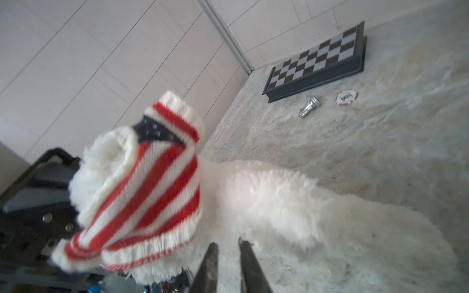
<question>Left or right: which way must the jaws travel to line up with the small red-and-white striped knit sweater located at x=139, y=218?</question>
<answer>left</answer>
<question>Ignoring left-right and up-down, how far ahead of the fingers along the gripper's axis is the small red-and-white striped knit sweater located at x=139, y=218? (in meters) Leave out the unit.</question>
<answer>0.026</answer>
